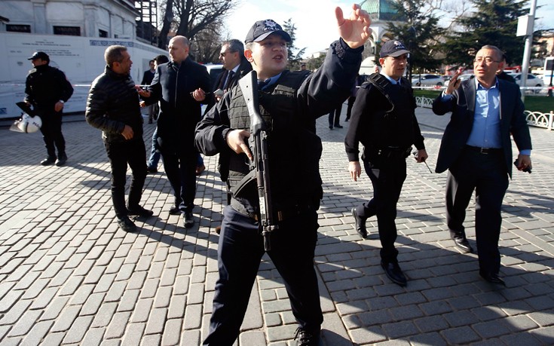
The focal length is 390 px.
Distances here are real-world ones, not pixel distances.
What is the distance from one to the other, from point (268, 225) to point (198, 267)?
210 centimetres

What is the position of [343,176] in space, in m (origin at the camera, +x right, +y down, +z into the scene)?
(1.26, 0.06, 7.34)

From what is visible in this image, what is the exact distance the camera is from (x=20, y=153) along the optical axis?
919 centimetres

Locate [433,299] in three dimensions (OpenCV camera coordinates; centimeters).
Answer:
(133, 107, 328)

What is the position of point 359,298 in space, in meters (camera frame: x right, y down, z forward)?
(0.71, 1.07, 3.30)

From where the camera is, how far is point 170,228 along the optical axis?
485cm

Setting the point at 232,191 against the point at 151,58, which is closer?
the point at 232,191

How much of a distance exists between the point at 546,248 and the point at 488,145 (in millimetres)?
1531

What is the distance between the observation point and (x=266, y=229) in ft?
6.66

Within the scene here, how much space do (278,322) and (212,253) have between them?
141cm

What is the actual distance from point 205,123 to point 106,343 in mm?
1719

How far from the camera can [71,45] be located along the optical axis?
1524cm

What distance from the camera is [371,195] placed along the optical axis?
6113 mm

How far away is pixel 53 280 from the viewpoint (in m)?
3.61

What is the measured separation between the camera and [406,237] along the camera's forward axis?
4.51m

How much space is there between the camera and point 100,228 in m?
4.85

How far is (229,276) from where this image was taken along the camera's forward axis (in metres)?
2.40

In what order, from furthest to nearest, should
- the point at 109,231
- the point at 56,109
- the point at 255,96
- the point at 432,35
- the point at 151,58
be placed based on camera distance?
the point at 432,35, the point at 151,58, the point at 56,109, the point at 109,231, the point at 255,96

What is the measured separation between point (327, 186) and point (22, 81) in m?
13.6

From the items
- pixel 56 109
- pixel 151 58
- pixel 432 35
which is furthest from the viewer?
pixel 432 35

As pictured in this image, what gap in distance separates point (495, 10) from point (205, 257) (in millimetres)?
31398

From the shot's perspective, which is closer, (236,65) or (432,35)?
(236,65)
